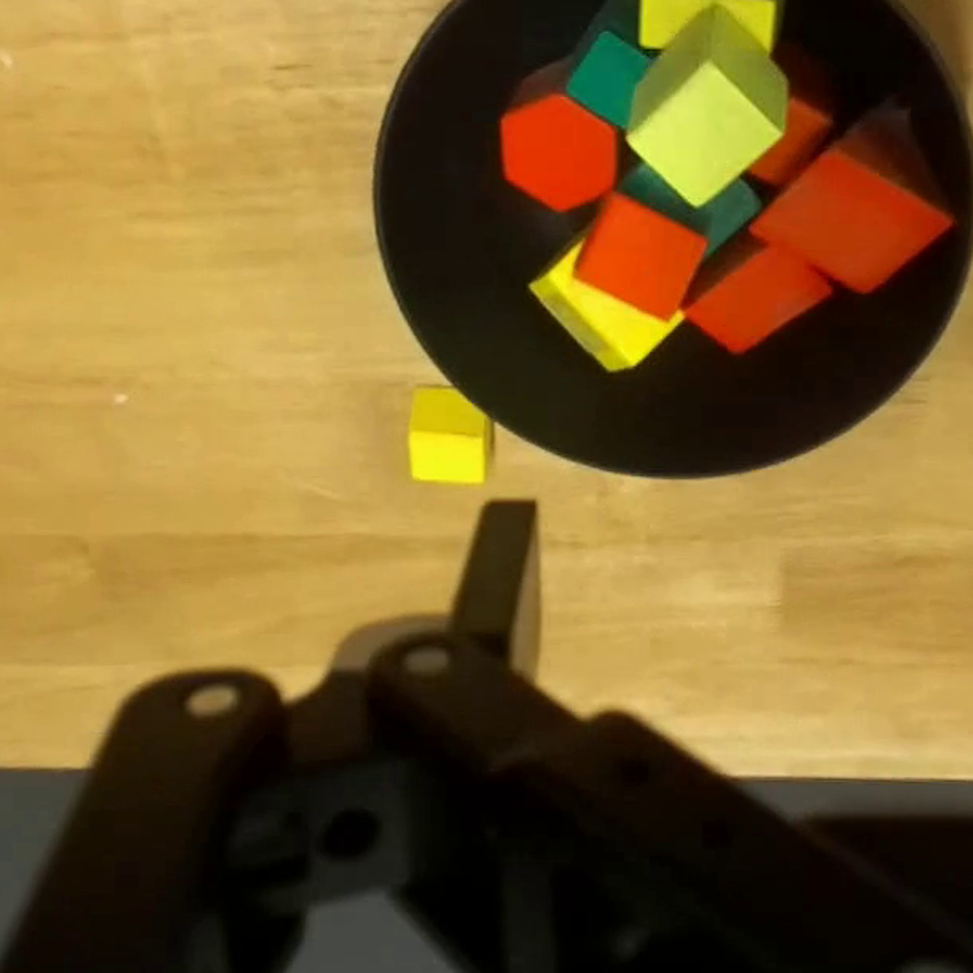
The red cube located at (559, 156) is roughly thirty-five millimetres across.
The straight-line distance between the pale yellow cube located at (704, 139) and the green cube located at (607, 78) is forty-four millimetres.
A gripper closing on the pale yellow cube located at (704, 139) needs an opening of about forty-four millimetres.
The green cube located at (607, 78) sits three hundred thirty-six millimetres from the camera.
